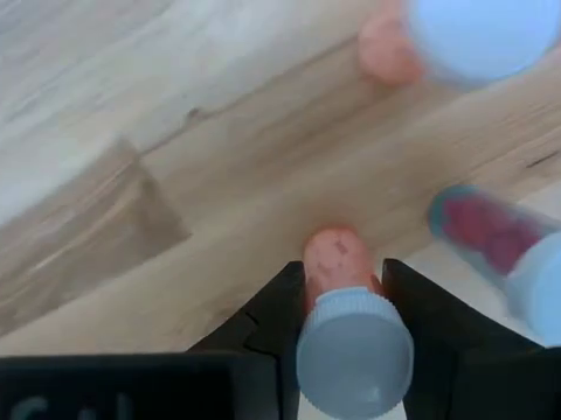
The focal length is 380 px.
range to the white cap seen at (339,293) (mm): 79
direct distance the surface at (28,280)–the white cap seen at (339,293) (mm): 122
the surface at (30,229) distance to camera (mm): 138
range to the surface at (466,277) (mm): 143
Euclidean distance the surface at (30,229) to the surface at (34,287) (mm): 23
